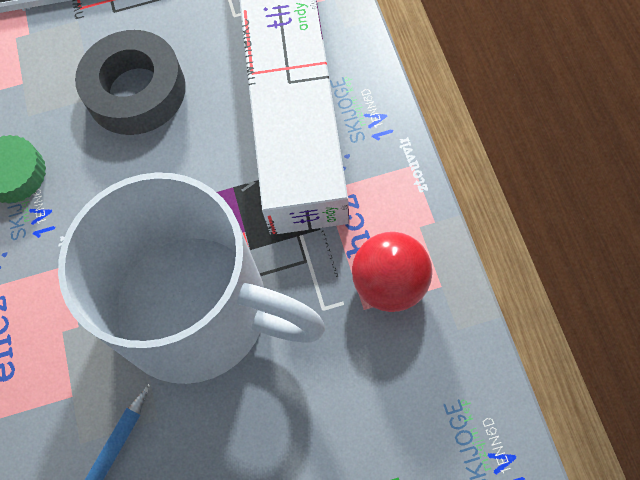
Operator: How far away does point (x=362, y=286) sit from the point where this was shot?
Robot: about 35.8cm
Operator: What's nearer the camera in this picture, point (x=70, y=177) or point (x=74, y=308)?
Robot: point (x=74, y=308)
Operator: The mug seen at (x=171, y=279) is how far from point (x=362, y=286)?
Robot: about 10.4cm
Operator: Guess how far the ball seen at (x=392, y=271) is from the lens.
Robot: about 34.9cm
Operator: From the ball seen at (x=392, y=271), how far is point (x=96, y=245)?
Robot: about 14.0cm
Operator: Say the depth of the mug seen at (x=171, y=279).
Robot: about 39.2cm
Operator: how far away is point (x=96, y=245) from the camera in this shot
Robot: about 34.9cm
